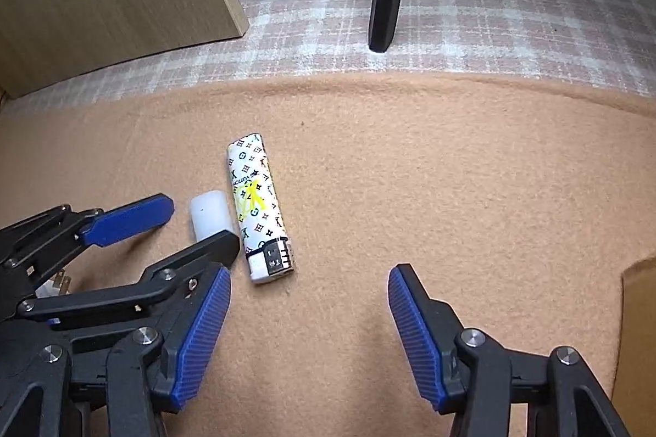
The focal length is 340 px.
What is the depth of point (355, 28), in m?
0.217
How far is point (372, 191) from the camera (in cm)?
16.5
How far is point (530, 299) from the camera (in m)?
0.119
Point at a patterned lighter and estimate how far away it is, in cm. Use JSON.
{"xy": [265, 239], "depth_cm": 16.2}
